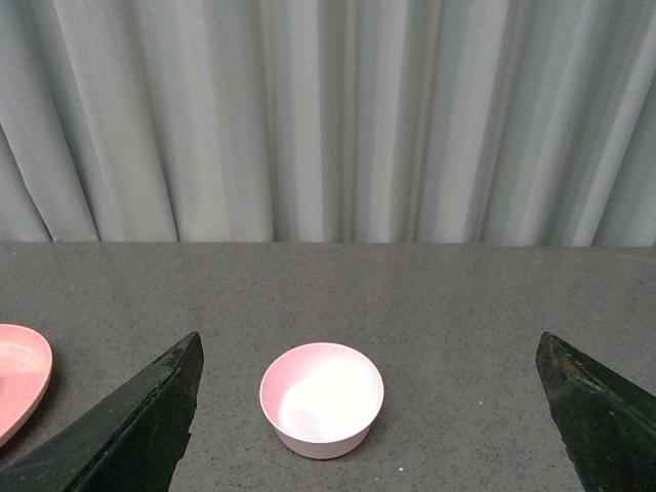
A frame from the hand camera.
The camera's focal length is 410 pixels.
**How far is the spot at (366, 321) from me, looking through this camera in cm? Roughly is fine.**
55

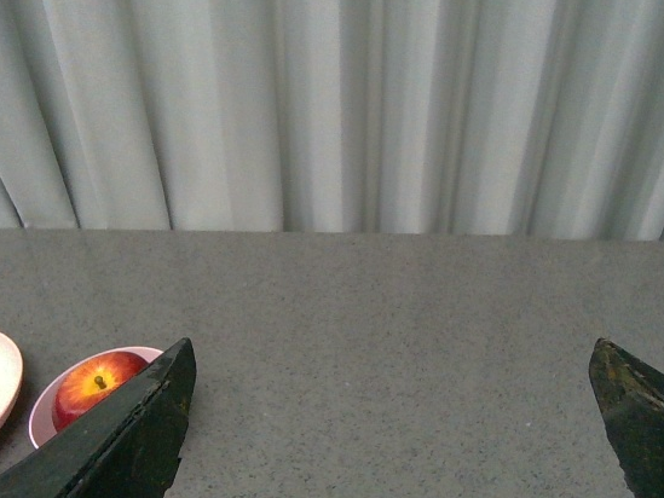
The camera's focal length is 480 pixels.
**How far is the spot at (630, 420) from me, looking through this camera in cm? Roughly is fine.**
9

